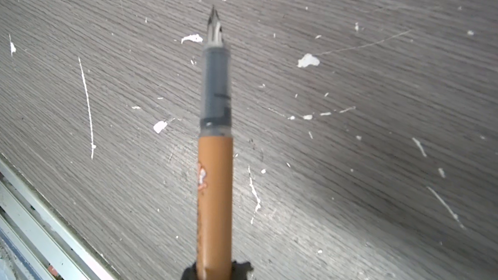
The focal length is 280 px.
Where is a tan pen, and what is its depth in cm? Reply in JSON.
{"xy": [210, 166], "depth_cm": 8.8}
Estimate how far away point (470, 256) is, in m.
0.12
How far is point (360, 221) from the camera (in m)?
0.14
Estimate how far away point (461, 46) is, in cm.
12.4
